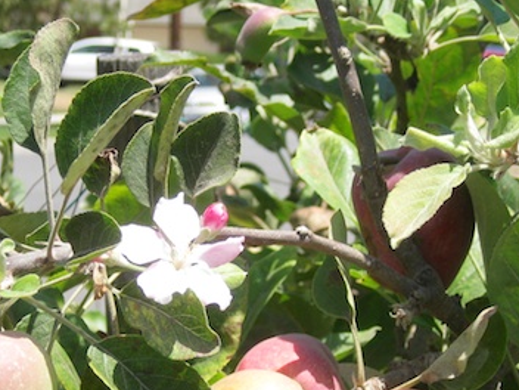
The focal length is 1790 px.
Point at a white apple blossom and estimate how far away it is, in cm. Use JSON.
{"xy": [180, 253], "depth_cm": 59.9}
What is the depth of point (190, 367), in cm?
60.6
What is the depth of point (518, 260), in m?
0.643
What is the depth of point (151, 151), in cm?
64.2
